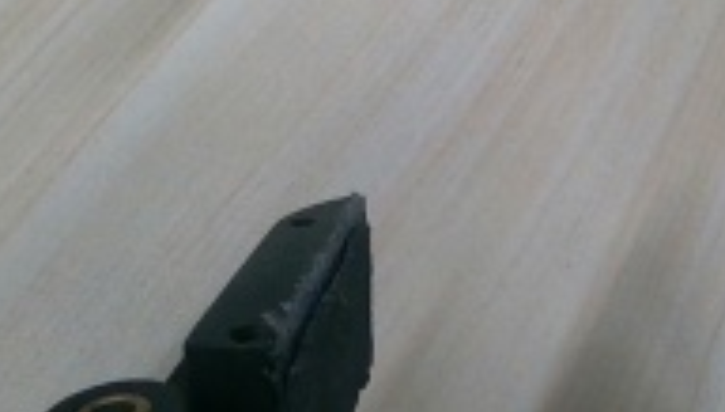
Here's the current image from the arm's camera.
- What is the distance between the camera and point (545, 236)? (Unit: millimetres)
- 134 millimetres.
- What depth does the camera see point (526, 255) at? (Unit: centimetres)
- 13.3 centimetres.
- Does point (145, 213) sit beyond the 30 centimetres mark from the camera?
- Nope.
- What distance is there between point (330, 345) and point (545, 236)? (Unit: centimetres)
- 6.4 centimetres.
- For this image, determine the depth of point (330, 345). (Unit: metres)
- 0.080 metres.
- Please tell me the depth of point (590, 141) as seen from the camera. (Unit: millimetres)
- 141 millimetres.
